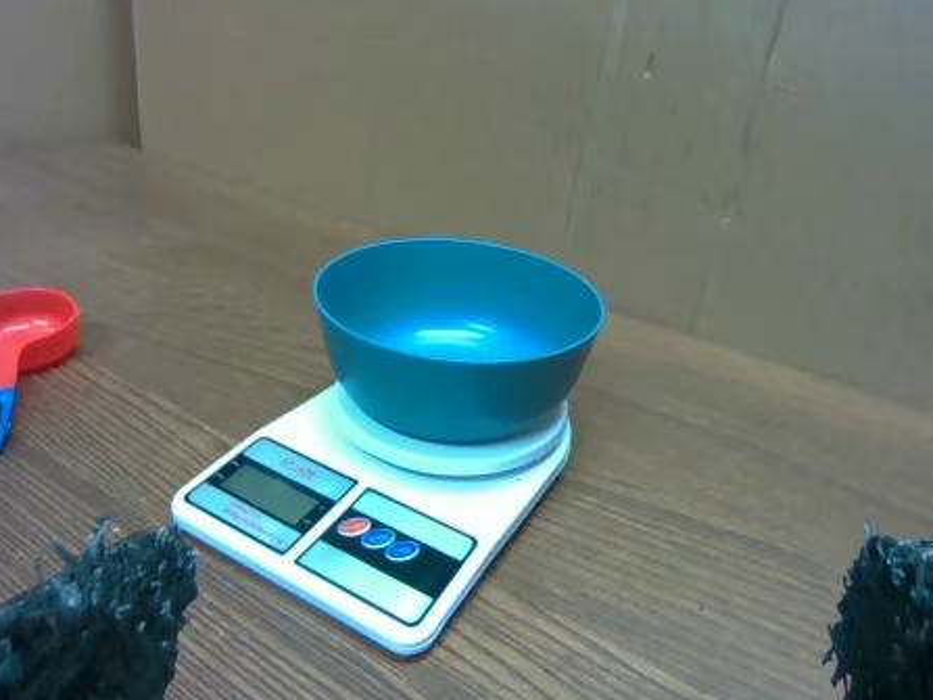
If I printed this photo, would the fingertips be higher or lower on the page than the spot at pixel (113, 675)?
higher
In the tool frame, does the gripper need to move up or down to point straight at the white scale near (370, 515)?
down
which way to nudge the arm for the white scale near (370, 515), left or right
left
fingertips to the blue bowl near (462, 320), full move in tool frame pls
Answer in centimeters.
4.6 centimeters left, 12.5 centimeters down, 35.8 centimeters forward
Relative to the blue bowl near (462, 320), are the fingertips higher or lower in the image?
lower
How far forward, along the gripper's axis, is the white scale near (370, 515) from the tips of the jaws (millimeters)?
193 millimeters
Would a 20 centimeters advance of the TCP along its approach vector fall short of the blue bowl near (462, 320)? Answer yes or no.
yes
